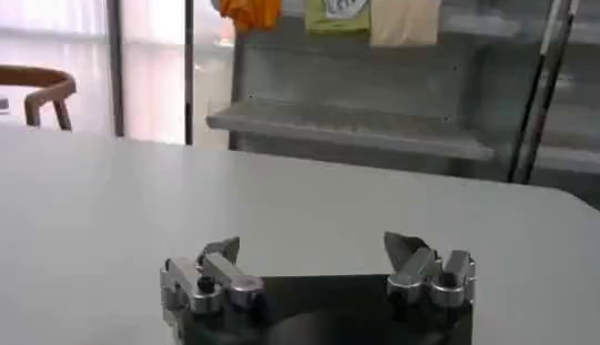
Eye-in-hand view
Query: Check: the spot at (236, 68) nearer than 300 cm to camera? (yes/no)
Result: yes
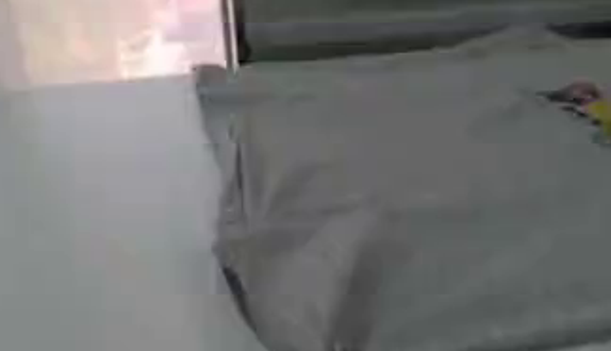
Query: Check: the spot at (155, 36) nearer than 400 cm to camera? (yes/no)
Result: yes
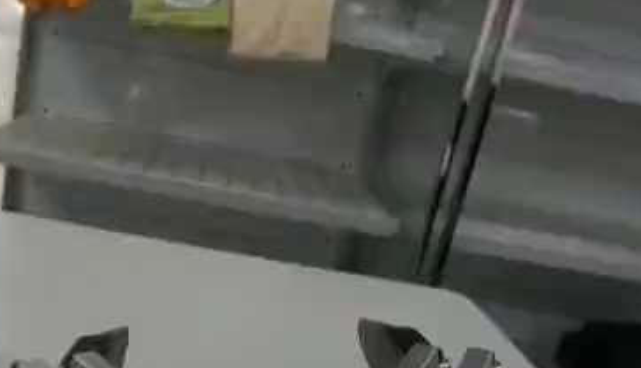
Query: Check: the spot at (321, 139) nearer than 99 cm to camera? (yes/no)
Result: no
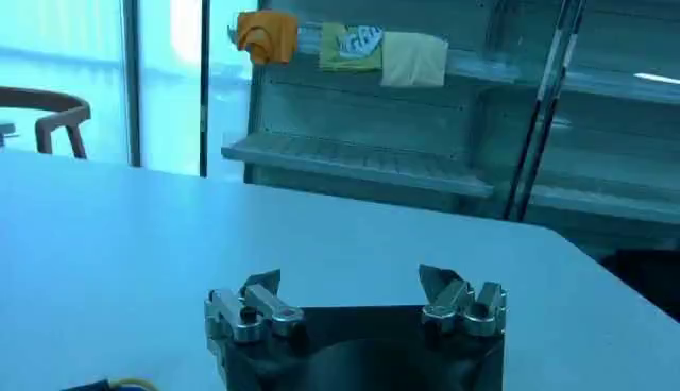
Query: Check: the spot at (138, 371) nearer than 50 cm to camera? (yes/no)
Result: yes
